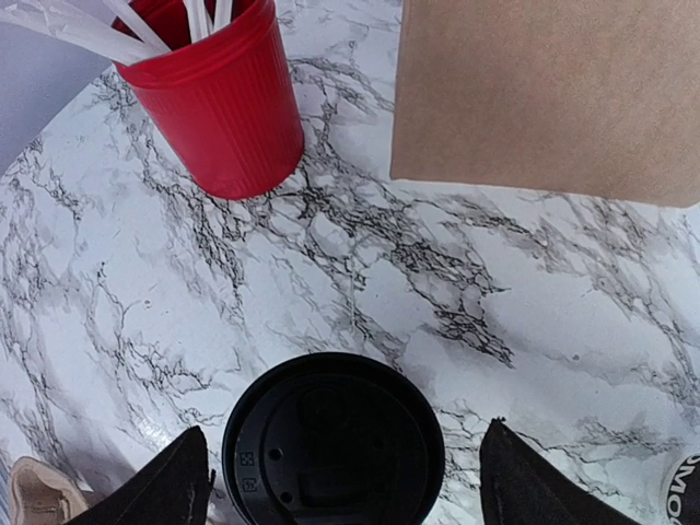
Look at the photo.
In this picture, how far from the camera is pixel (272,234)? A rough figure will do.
0.29 m.

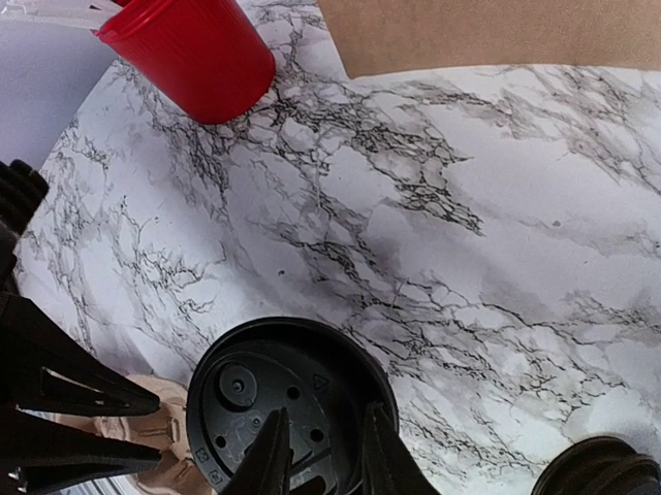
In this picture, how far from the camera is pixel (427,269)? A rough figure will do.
0.23 m.

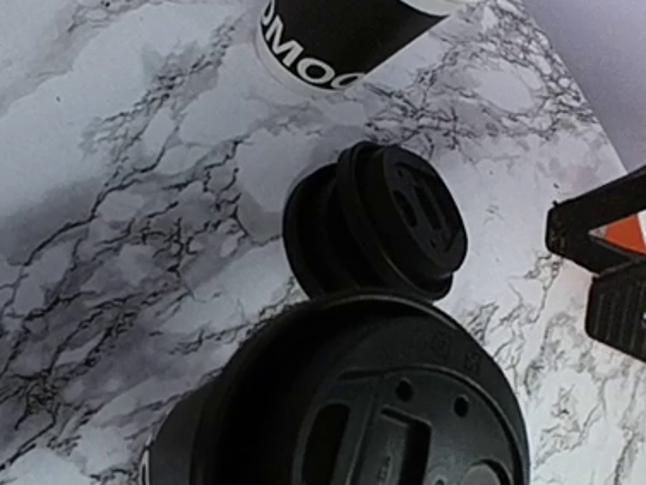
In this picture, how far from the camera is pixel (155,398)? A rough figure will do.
0.21 m.

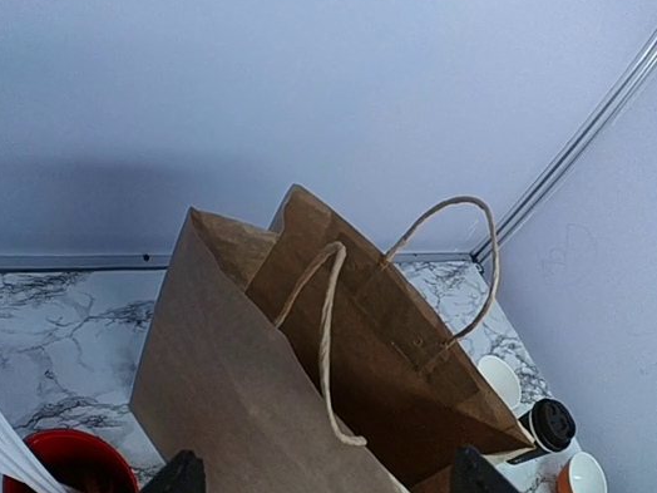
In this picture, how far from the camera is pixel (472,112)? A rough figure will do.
0.62 m.

